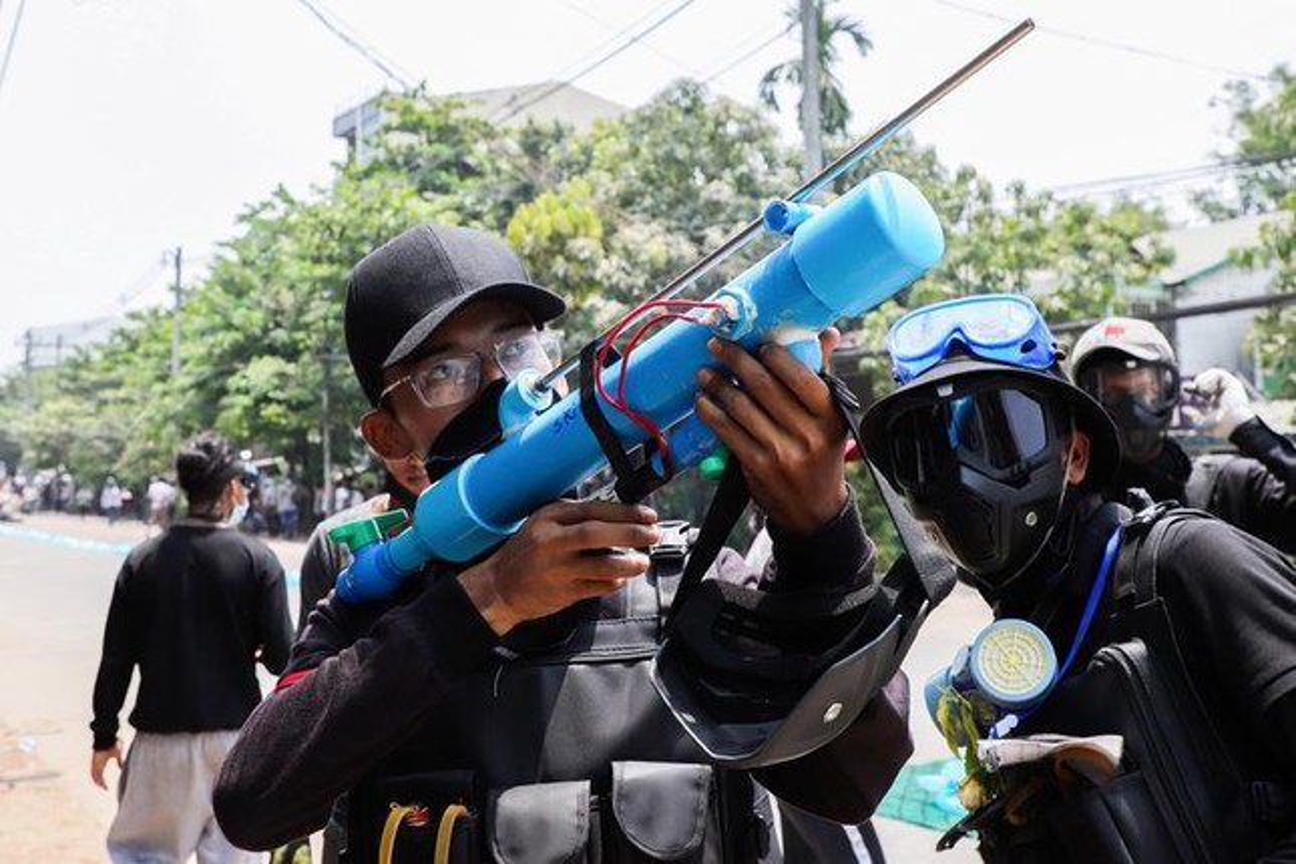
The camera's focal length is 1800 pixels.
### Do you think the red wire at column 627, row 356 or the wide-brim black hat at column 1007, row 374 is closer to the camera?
red wire

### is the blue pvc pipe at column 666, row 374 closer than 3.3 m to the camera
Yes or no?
yes

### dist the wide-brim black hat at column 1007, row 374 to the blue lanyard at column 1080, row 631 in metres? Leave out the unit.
0.31

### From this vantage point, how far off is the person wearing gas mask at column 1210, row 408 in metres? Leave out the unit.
3.51

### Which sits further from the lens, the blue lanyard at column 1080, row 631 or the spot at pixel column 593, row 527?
blue lanyard at column 1080, row 631

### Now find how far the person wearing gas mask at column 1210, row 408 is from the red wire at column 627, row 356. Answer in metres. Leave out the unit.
2.17

